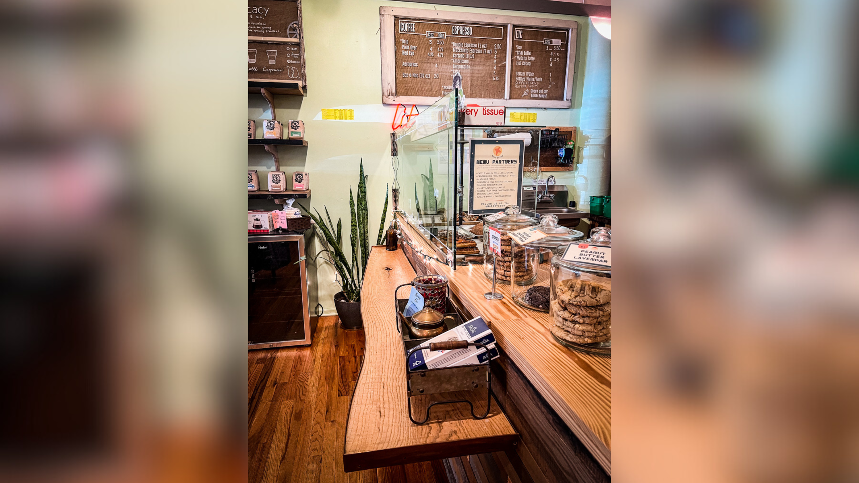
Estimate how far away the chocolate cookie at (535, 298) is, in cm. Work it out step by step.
Edge pixels: (523, 299), (549, 298)
True size ~ 8.0 cm
Size in the image = sqrt((549 - 523)**2 + (299 - 298)**2) = 26 px
Focal length ~ 420 px
Distance = focal length * true size / size in the image = 420 * 8.0 / 26 = 129.2 cm
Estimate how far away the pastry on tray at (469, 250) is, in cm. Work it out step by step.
Edge pixels: (455, 251), (479, 250)
True size ~ 10.7 cm
Size in the image = sqrt((479 - 455)**2 + (251 - 250)**2) = 24 px
Distance = focal length * true size / size in the image = 420 * 10.7 / 24 = 187.2 cm
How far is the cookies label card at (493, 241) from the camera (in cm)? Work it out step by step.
Edge pixels: (494, 227), (495, 257)
True size ~ 9.5 cm
Size in the image = sqrt((495 - 494)**2 + (257 - 227)**2) = 30 px
Distance = focal length * true size / size in the image = 420 * 9.5 / 30 = 133.0 cm
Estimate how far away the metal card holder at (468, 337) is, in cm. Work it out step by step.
Edge pixels: (408, 282), (427, 422)
True size ~ 38.7 cm
Size in the image = sqrt((427 - 408)**2 + (422 - 282)**2) = 141 px
Distance = focal length * true size / size in the image = 420 * 38.7 / 141 = 115.3 cm
